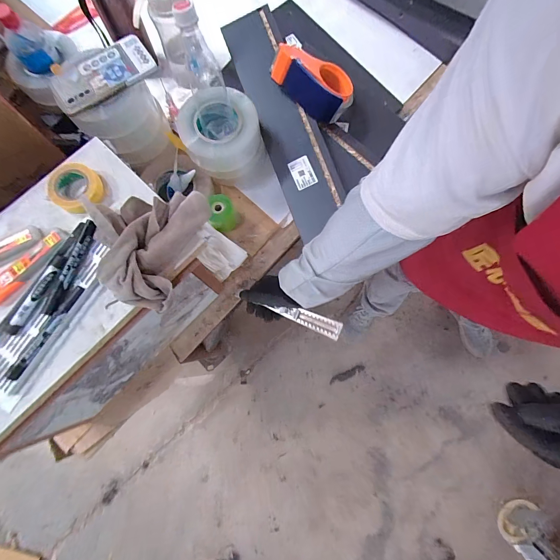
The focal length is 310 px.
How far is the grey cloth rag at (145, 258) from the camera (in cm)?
37.9
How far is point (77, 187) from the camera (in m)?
0.392
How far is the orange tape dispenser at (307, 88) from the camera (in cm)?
59.5
